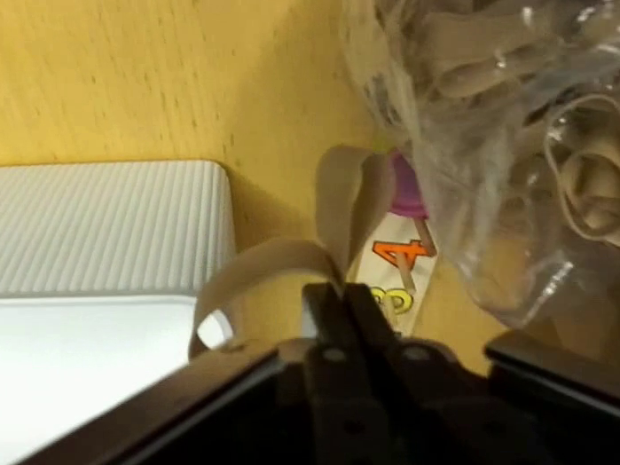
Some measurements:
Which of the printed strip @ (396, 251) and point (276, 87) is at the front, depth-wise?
point (276, 87)
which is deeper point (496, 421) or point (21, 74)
point (21, 74)
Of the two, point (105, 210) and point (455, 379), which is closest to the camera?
point (455, 379)
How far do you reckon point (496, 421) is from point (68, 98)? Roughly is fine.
0.38 metres
